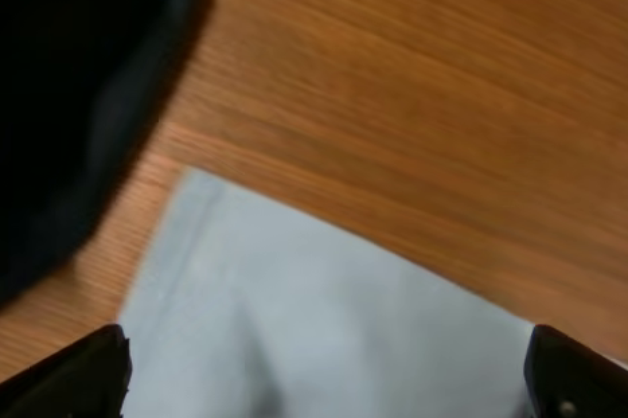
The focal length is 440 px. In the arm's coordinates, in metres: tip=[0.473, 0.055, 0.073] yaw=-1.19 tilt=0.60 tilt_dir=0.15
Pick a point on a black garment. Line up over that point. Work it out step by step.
Black garment: pixel (45, 32)
Where the gripper would land: (296, 301)
Gap right in the picture: about -0.086 m
Gap up in the picture: about 0.089 m
Picture right, in the arm's axes = (cos(yaw), sin(yaw)) = (cos(-1.19), sin(-1.19)) = (0.372, -0.928)
Picture up, in the arm's axes = (-sin(yaw), cos(yaw)) = (0.928, 0.372)
Move = gap right * picture right + gap up * picture up = -0.086 * (0.372, -0.928) + 0.089 * (0.928, 0.372) = (0.051, 0.113) m
Goal = tip + move = (0.473, 0.055) + (0.051, 0.113) = (0.524, 0.168) m
Length of the move = sqrt(0.051^2 + 0.113^2) = 0.124 m
Lined up before the move (within 0.02 m)? 0.124 >= 0.02, so no
